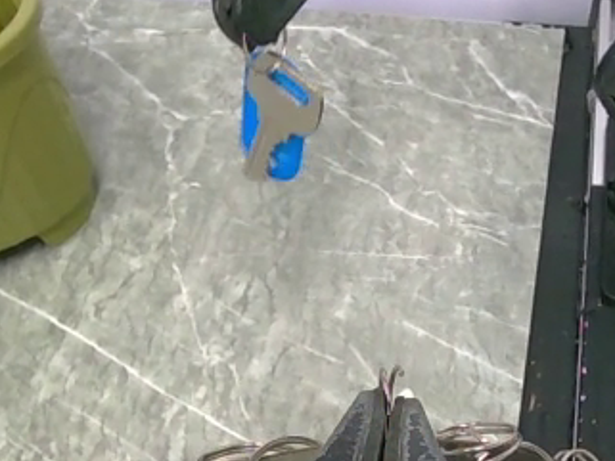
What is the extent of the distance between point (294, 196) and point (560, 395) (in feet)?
0.865

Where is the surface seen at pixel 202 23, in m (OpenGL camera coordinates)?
(-0.101, 0.202, -0.796)

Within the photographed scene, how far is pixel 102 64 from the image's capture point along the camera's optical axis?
76.7 cm

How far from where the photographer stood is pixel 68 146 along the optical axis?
577 mm

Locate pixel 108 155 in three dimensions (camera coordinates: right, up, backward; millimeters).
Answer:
(-164, 60, -672)

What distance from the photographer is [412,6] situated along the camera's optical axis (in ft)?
2.661

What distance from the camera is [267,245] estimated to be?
576 millimetres

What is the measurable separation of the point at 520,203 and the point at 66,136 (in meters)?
0.335

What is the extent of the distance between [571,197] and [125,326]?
1.130 ft

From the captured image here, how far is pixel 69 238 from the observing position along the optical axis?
0.609 metres

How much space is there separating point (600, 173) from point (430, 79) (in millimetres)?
188

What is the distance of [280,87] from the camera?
0.733 ft

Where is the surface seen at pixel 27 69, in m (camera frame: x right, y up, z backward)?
(-0.173, 0.099, -0.517)

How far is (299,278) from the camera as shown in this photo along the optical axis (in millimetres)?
549

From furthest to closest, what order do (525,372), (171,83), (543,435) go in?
(171,83), (525,372), (543,435)

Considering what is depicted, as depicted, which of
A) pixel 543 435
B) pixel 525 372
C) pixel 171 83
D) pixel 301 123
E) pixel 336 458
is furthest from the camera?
pixel 171 83

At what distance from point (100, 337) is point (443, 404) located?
242mm

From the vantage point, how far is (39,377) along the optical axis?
521 mm

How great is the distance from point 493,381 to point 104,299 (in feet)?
0.929

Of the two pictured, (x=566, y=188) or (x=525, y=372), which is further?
(x=566, y=188)

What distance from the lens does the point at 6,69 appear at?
0.498 meters

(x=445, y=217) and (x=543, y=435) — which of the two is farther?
(x=445, y=217)

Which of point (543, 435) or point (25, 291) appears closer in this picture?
point (543, 435)
